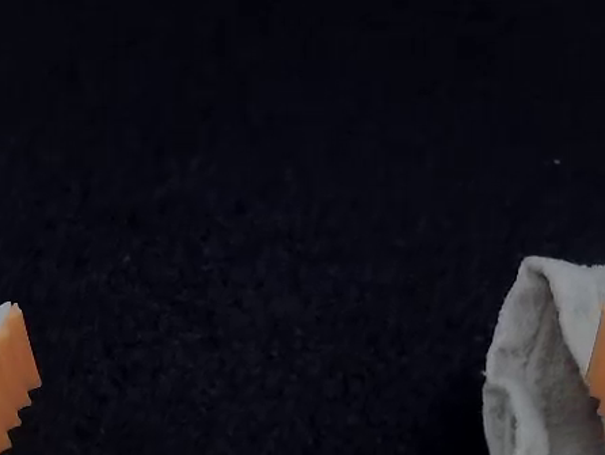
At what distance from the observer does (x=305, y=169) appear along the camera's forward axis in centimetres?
29.0

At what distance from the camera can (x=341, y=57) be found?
319mm

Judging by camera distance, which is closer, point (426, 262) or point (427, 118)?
point (426, 262)

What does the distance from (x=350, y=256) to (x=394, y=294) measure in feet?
0.071

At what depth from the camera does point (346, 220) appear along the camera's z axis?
278 mm

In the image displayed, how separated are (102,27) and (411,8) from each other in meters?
0.146

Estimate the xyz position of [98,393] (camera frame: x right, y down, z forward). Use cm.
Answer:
(-7.1, 5.8, 24.5)

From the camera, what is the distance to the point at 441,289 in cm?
26.3

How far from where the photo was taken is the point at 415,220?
0.278m

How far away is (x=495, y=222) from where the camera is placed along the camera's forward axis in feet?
0.908

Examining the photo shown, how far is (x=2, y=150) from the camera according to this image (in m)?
0.297

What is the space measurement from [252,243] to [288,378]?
53 mm

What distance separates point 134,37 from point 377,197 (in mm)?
138

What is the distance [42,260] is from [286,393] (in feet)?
0.349

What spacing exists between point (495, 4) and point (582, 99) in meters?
0.066

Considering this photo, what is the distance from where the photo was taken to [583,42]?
0.325 m

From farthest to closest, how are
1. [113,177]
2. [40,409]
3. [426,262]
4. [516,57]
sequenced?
[516,57] → [113,177] → [426,262] → [40,409]

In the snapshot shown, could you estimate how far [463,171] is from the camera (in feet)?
0.947

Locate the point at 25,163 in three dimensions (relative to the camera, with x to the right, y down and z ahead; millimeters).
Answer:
(-117, -26, 294)

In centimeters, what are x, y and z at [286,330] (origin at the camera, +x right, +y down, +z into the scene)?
(-0.5, 3.6, 25.6)

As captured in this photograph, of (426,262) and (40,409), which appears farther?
(426,262)

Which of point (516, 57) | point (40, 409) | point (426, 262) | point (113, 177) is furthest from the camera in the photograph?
point (516, 57)

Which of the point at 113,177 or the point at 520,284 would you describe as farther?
the point at 113,177
